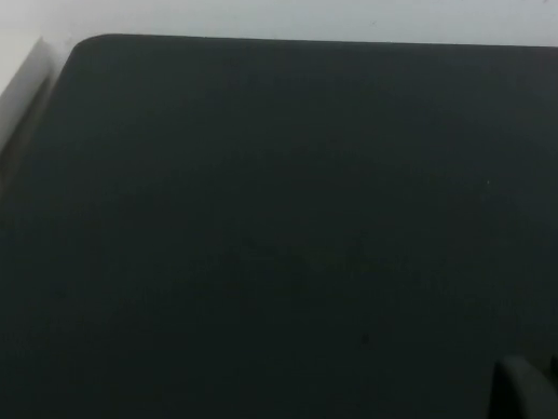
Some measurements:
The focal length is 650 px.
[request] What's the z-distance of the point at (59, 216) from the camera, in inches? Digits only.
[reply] 15.0
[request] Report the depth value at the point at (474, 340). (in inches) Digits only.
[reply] 12.4
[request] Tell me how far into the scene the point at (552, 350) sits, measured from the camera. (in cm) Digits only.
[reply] 31.2
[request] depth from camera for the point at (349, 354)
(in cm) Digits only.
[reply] 30.7
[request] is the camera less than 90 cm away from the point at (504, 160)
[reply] Yes
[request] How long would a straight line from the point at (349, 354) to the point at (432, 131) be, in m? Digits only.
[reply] 0.215
